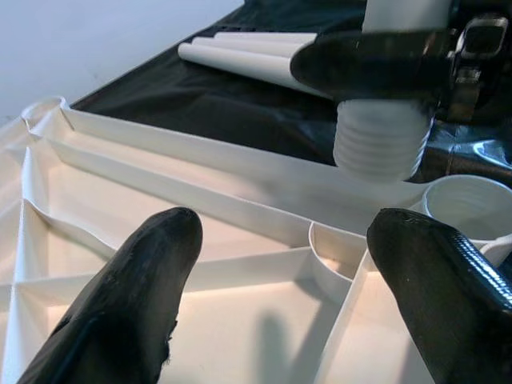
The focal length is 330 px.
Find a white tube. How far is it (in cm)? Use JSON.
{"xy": [262, 67], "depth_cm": 39.8}
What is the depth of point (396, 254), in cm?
8.9
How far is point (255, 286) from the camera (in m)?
0.198
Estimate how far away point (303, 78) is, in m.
0.160
